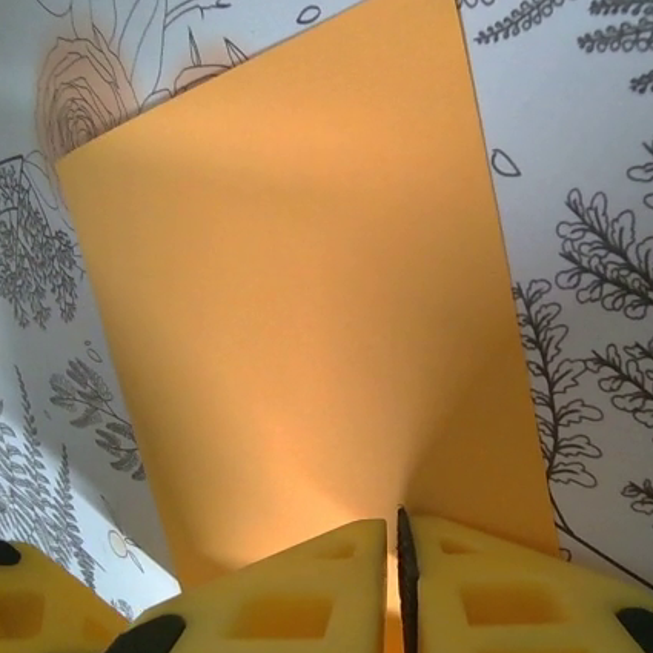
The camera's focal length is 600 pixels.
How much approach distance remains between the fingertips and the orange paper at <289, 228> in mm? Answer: 21 millimetres
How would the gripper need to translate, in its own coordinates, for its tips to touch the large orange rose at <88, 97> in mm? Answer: left 61 millimetres, up 61 millimetres, forward 56 millimetres
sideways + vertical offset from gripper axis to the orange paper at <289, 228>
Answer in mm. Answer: left 17 millimetres, up 45 millimetres
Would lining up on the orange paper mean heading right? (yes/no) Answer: no
